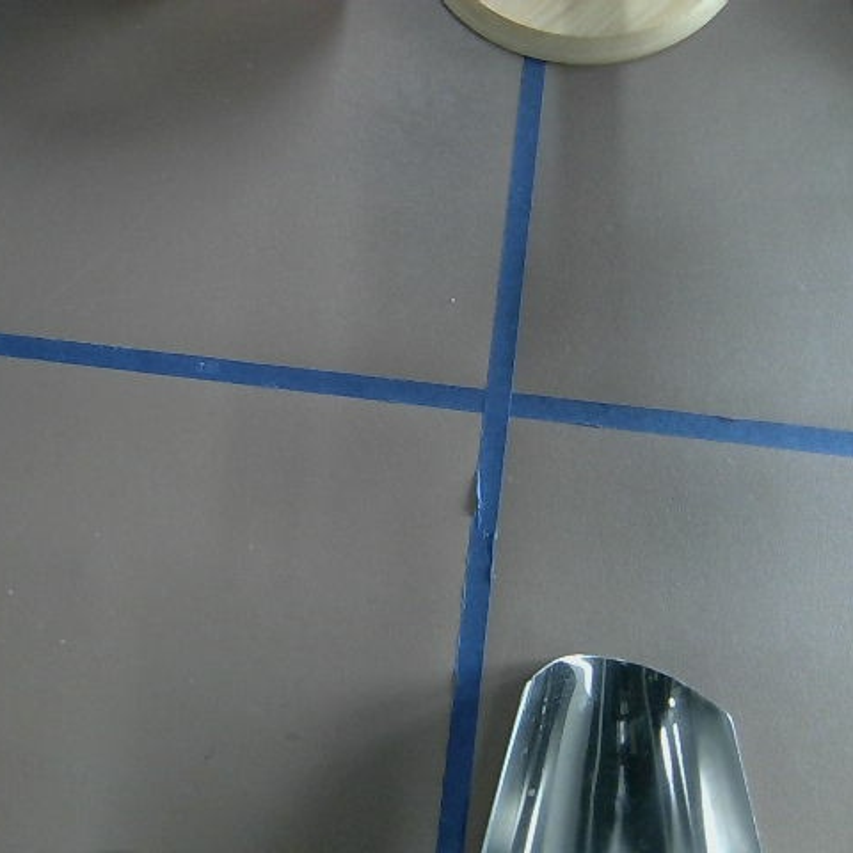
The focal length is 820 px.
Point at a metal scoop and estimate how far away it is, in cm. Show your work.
Position in the image: (624, 759)
Opposite edges: (509, 754), (738, 754)
Size in pixels = 738 - 509 = 229 px
Actual size ≈ 8.0 cm
Distance = focal length × actual size / size in pixels = 820 × 8.0 / 229 = 28.6 cm
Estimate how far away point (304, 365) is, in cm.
34.3
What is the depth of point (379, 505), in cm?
32.8
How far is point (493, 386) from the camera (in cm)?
33.5
